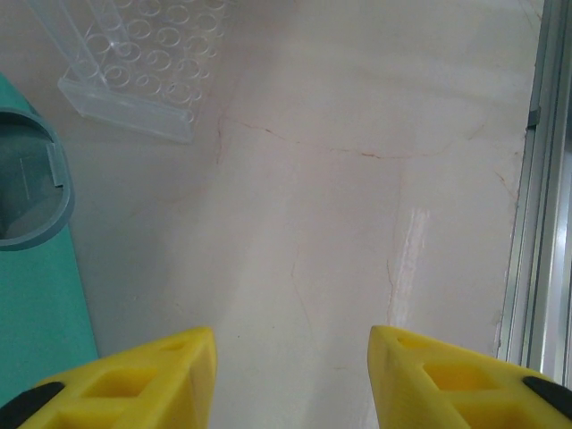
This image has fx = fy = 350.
Would reaching the metal rail at (536, 223) require the gripper fingertips to move farther than 0.4 m in a straight line?
no
Does the open teal case at (31, 214) have to move farther from or closer to the camera to get to the metal rail at (536, 223)?
farther
Seen in the photo, is the open teal case at (31, 214) positioned left or right of the metal rail at (536, 223)?
left
